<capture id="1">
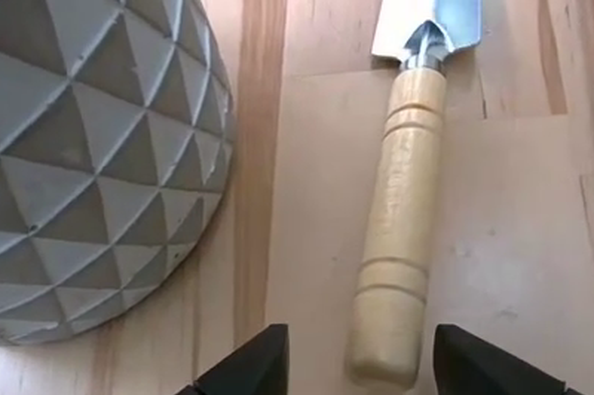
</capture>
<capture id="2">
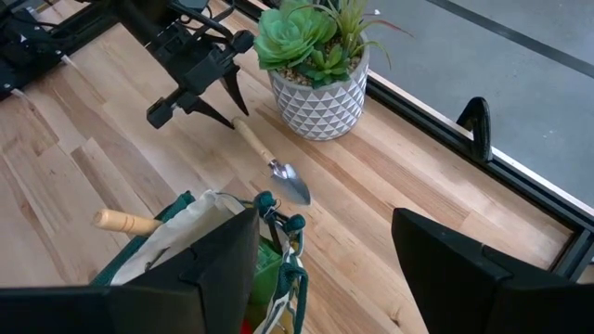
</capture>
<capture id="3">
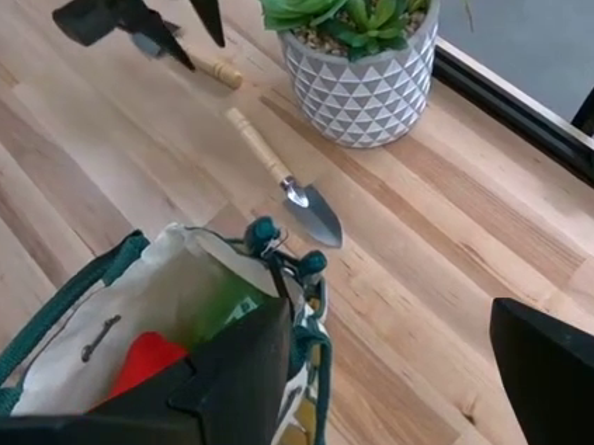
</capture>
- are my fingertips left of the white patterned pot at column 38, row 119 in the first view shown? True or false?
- False
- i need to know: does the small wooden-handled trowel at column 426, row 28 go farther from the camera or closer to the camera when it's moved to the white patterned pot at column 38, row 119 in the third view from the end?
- Closer
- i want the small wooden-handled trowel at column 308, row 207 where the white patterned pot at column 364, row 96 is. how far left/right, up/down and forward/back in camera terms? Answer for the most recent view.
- Right by 0.051 metres, then up by 0.083 metres, then back by 0.065 metres
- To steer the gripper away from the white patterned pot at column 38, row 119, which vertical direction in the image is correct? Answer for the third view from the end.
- Down
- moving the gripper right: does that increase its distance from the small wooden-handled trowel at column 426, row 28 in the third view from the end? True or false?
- False
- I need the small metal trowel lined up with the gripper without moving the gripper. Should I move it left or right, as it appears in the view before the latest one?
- Right
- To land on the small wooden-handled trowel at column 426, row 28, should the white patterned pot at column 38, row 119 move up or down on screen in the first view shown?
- Up
